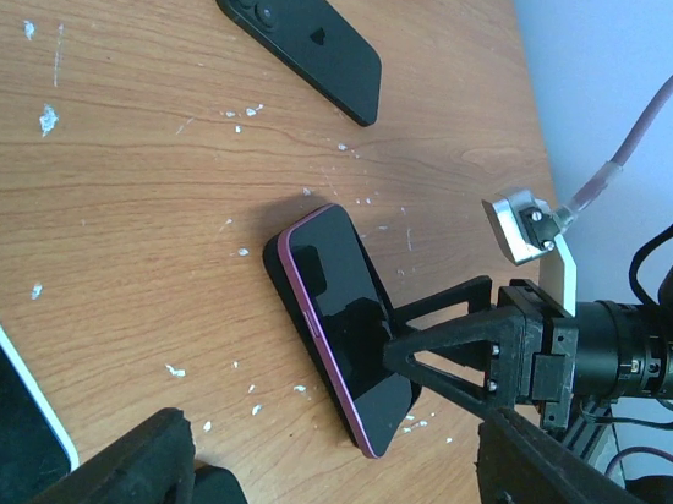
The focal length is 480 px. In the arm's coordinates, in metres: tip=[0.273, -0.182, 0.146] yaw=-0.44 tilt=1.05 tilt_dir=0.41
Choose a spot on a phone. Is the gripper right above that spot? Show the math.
Phone: pixel (317, 263)
Spot straight below the gripper: (68, 417)
Gap right in the picture ≈ 0.115 m
Gap up in the picture ≈ 0.083 m
Picture right, in the arm's axes = (cos(yaw), sin(yaw)) = (cos(-0.44), sin(-0.44)) = (0.905, -0.426)
Picture up, in the arm's axes = (-sin(yaw), cos(yaw)) = (0.426, 0.905)
Move = gap right * picture right + gap up * picture up = 0.115 * (0.905, -0.426) + 0.083 * (0.426, 0.905) = (0.139, 0.026) m
New position = tip + move = (0.273, -0.182) + (0.139, 0.026) = (0.412, -0.156) m
Distance to move = sqrt(0.139^2 + 0.026^2) = 0.141 m
Lined up (within 0.02 m)? 0.141 >= 0.02, so no
